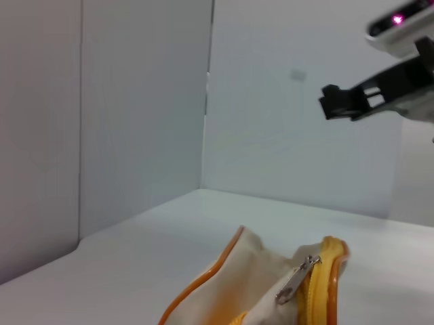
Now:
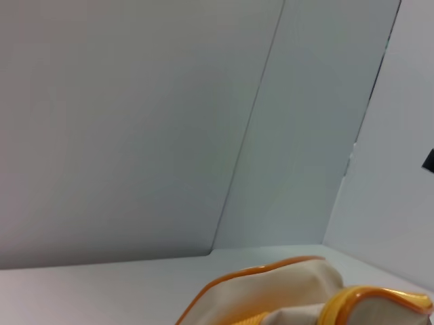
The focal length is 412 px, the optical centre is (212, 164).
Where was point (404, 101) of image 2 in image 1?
[243, 25]
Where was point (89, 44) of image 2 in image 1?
out of view
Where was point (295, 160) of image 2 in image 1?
[149, 113]
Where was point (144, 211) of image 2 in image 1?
out of view
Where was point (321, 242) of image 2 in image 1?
[199, 186]
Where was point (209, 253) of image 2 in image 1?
[77, 245]
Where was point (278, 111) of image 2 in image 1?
[113, 64]
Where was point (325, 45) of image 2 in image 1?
out of view
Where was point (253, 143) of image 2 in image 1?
[94, 109]
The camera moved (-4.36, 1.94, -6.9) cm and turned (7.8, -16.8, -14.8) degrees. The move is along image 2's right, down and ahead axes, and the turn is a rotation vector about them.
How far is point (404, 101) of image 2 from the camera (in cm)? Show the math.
Same point in image 1: (243, 25)
Lens distortion: small
Without the rotation = (243, 25) rotated by (-7.8, 16.8, 14.8) degrees = (396, 105)
Shift in x = 396 - 404 = -8 px, too small to triangulate
Depth by eye ≈ 91.9 cm
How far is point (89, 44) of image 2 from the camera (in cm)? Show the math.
Same point in image 1: out of view, so can't triangulate
Depth by eye ≈ 42.8 cm
